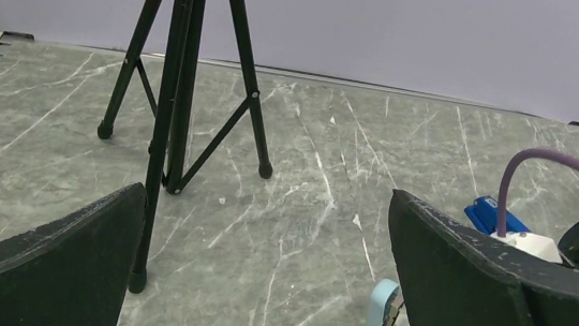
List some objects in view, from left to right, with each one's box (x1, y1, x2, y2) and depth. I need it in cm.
black round object: [98, 123, 114, 139], 53.2 cm
black round object: [258, 163, 273, 179], 55.0 cm

